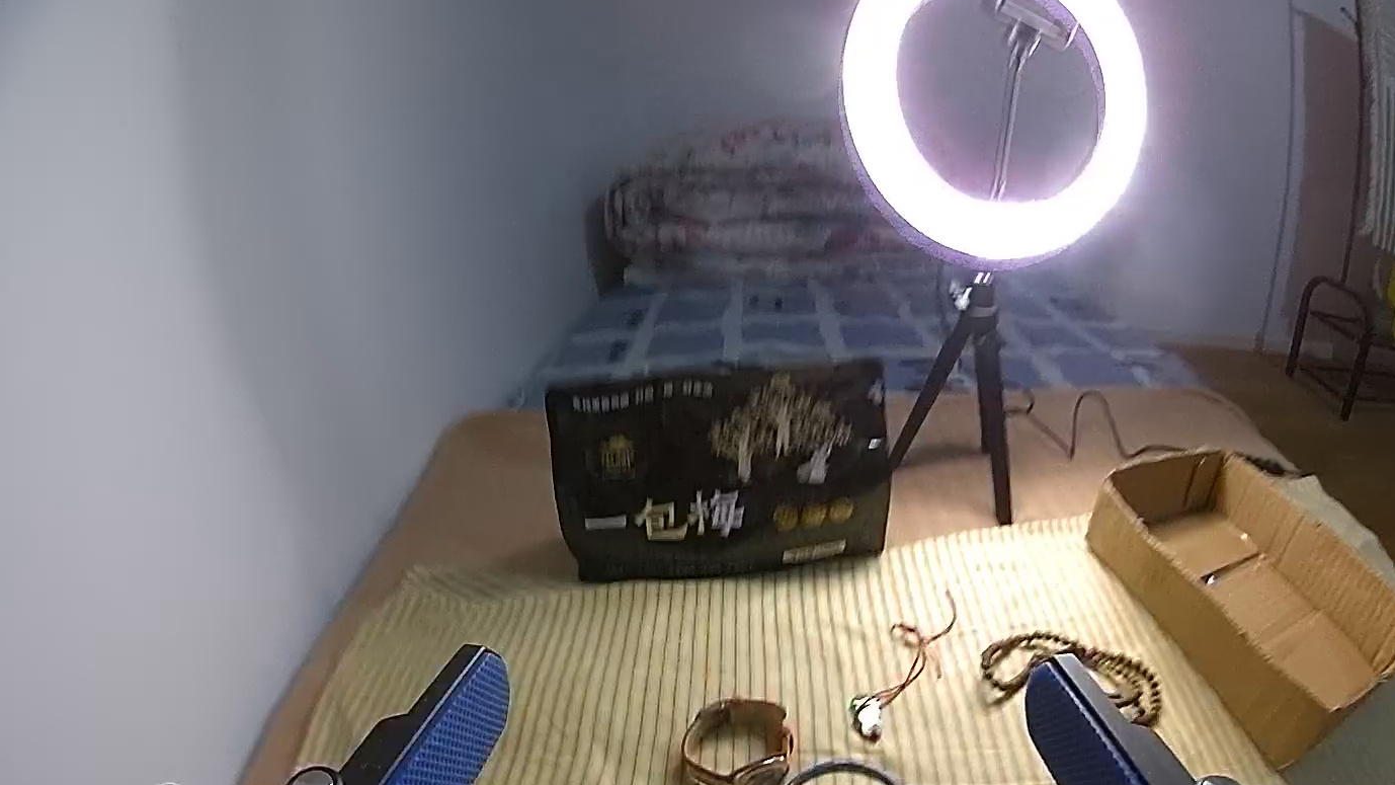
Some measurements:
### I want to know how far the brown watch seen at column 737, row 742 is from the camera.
33 centimeters.

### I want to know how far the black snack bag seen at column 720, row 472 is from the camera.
43 centimeters.

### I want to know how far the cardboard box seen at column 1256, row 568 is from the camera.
39 centimeters.

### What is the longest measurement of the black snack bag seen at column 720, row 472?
23 centimeters.

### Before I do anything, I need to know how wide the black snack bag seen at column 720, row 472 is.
15 centimeters.

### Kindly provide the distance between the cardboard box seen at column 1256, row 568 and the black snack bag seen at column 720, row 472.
45 centimeters.

